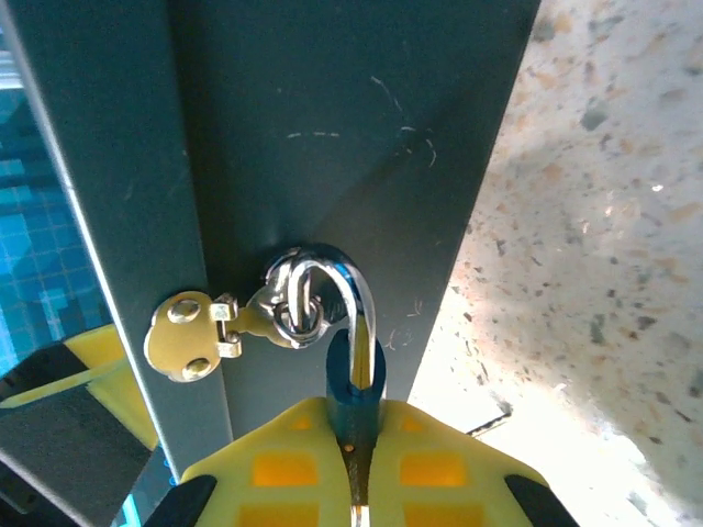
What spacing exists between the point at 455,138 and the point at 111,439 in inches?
6.22

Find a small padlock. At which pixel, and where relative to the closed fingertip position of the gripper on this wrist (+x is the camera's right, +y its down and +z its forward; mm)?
(354, 384), offset (-1, -15, -21)

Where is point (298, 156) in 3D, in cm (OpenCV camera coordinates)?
(-0.9, -1.8, 6.9)

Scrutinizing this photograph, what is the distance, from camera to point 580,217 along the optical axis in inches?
2.90

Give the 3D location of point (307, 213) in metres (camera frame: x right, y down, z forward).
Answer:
(-0.008, -0.010, 0.076)

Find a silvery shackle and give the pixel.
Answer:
(359, 298)

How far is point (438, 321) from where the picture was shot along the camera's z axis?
0.120m

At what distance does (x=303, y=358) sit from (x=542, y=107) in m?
0.073

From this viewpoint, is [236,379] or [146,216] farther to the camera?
[236,379]

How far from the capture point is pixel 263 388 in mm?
103

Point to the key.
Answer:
(352, 473)

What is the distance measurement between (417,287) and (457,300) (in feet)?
0.040

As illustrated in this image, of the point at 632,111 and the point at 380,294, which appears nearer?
the point at 632,111

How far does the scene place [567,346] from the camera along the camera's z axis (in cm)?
8.2

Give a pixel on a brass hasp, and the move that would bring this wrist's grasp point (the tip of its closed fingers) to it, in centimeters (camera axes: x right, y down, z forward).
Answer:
[185, 337], offset (-3.2, -2.2, -1.5)

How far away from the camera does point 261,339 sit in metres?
0.091

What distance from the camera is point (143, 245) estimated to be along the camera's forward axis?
0.065m

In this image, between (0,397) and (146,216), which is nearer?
(146,216)

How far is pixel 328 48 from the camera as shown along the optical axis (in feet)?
0.198

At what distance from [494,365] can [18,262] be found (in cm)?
81.0

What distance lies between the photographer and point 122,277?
6.6cm
